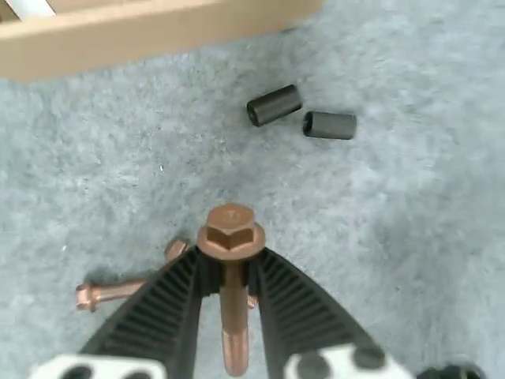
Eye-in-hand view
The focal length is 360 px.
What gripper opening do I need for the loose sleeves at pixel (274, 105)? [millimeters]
roughly 18 millimeters
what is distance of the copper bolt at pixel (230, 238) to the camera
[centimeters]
roughly 10.9 centimeters
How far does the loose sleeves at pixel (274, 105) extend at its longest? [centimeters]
roughly 3.8 centimeters
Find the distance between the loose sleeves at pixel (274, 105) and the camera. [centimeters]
roughly 23.8 centimeters
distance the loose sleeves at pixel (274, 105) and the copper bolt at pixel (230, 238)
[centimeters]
roughly 14.9 centimeters
